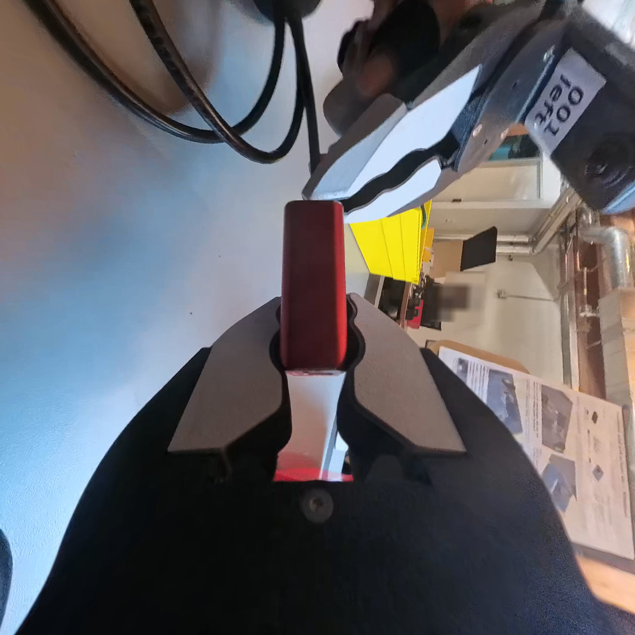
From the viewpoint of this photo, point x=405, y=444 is 6 centimetres away.
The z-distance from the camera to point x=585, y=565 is 188 centimetres.
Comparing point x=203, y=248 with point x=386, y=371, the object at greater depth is point x=203, y=248.
